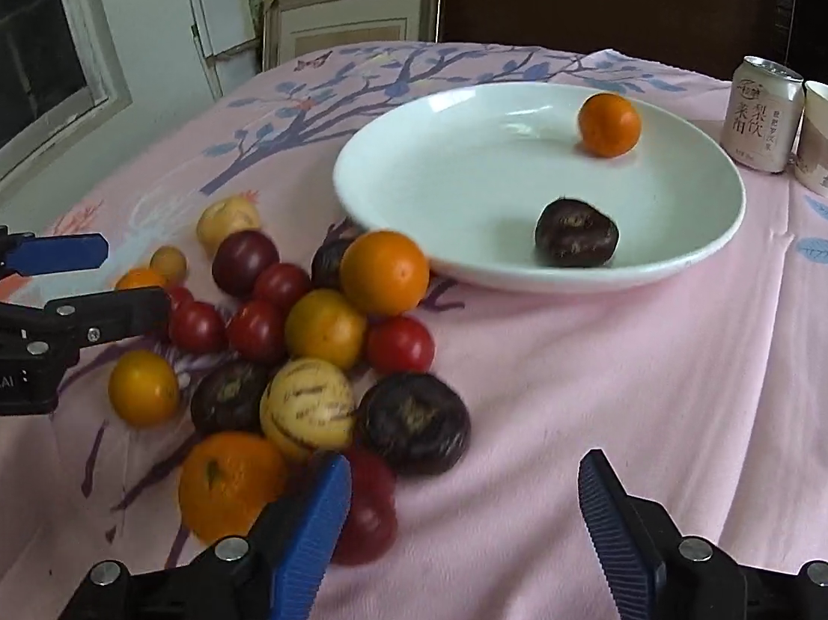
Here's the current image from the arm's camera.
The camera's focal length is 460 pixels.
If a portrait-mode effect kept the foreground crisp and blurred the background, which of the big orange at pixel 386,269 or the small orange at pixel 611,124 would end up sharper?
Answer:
The big orange
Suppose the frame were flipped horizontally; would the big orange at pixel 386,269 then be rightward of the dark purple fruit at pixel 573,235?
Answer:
Yes
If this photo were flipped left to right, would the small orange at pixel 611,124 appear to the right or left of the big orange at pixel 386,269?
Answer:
Left
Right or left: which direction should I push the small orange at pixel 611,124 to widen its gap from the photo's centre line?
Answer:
Right
